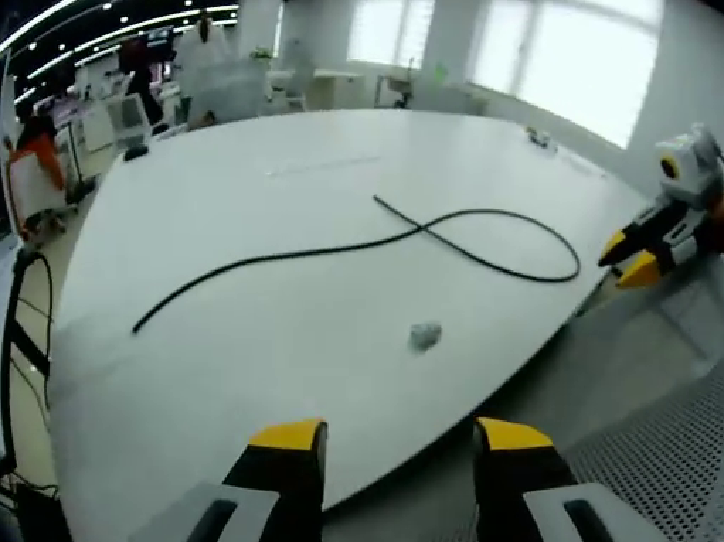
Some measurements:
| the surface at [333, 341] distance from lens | 0.30 m |
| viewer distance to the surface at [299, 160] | 0.67 m |
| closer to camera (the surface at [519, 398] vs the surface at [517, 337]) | The surface at [519, 398] |
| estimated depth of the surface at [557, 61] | 1.65 m |
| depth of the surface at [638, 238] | 0.22 m |
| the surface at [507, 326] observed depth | 0.34 m |
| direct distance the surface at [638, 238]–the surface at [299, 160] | 0.67 m |
